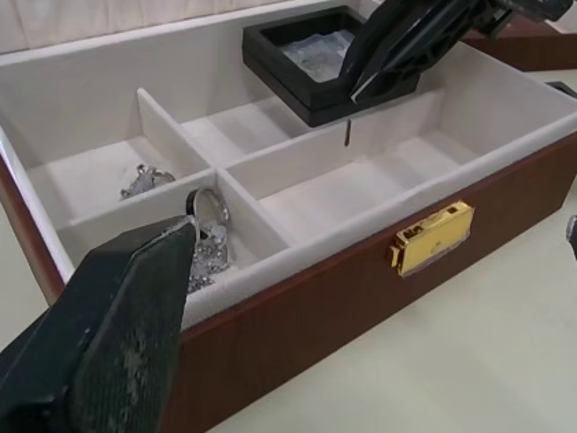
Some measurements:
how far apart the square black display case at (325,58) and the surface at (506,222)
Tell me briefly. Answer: 130 mm
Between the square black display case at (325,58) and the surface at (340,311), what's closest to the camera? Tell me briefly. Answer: The surface at (340,311).
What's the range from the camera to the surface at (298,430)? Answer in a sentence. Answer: Its depth is about 180 mm.
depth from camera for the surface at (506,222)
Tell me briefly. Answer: Roughly 227 mm.
